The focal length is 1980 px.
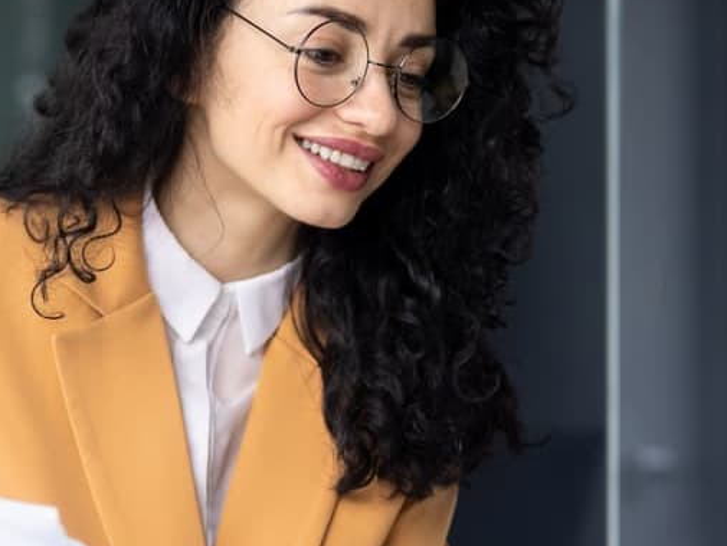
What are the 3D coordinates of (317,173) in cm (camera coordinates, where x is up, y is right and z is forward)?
(9, -4, 176)

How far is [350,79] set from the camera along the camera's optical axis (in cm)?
177

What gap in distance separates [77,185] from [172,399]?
0.80ft

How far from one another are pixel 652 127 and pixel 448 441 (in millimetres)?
1562

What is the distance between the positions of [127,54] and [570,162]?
4.77 ft

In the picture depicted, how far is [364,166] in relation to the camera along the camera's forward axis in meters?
1.79

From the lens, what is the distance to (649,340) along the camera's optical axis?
130 inches

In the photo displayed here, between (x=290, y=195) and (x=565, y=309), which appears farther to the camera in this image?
(x=565, y=309)

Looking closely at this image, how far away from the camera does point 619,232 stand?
326 cm

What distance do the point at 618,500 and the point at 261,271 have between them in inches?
57.7

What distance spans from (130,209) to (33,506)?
34.0 inches

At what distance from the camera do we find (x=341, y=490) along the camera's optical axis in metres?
1.77

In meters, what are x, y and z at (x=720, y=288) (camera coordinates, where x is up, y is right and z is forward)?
(-0.03, 0.61, 3.39)

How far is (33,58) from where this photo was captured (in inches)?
146

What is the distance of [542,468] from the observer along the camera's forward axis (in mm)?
3205

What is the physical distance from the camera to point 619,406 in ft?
10.7

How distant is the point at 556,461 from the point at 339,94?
1.55m

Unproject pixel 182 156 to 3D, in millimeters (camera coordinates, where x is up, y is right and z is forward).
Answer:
(112, -175, 1931)

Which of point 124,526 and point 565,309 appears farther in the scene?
point 565,309

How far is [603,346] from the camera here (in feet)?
10.6

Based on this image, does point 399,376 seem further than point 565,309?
No
